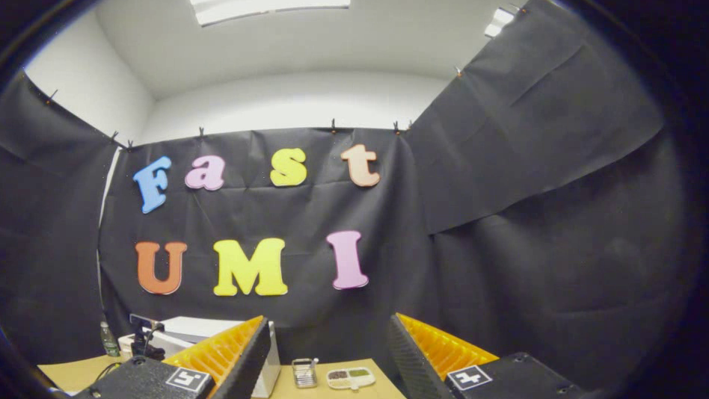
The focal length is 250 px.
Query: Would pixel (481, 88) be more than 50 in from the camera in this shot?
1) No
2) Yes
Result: 1
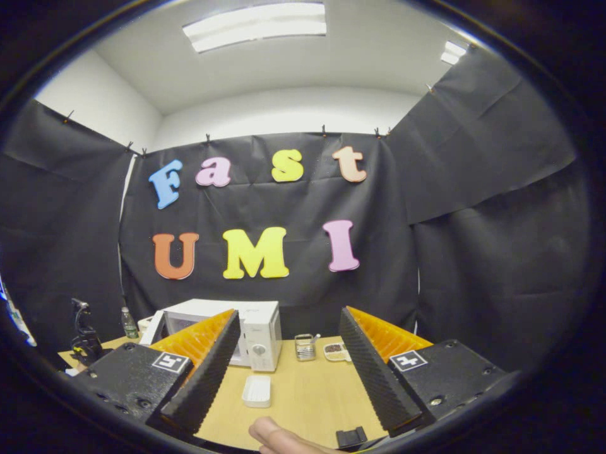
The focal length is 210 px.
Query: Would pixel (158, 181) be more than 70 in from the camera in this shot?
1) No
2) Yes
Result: 1
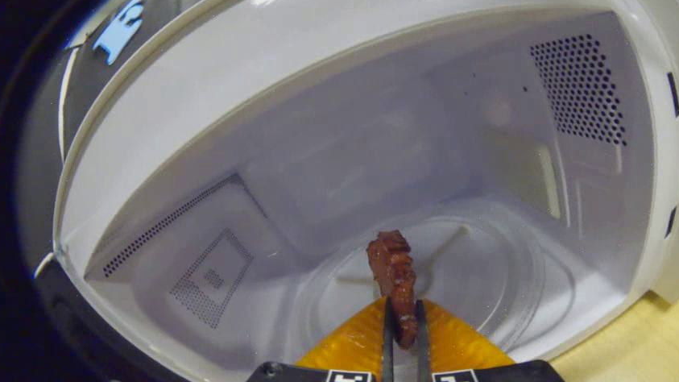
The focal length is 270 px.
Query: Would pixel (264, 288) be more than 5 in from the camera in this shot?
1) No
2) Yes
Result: 2
